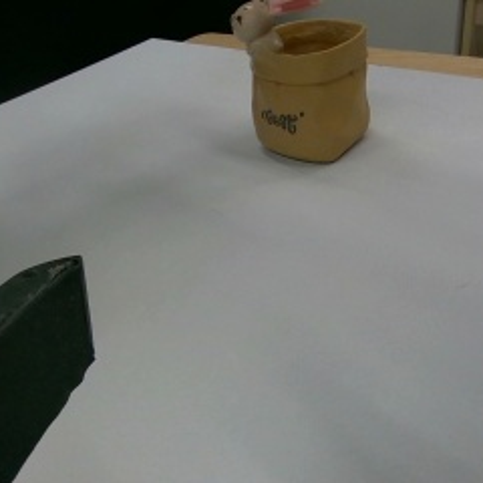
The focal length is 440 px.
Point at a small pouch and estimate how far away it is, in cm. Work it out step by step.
Position in the image: (308, 85)
Edges: (254, 91), (365, 91)
Apparent span = 365 − 254 = 111 px
Real span ≈ 7.4 cm
Depth = focal length × real span / apparent span = 440 × 7.4 / 111 = 29.3 cm
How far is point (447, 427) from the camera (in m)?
0.154
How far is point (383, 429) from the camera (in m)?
0.158
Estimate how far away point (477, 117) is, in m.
0.316
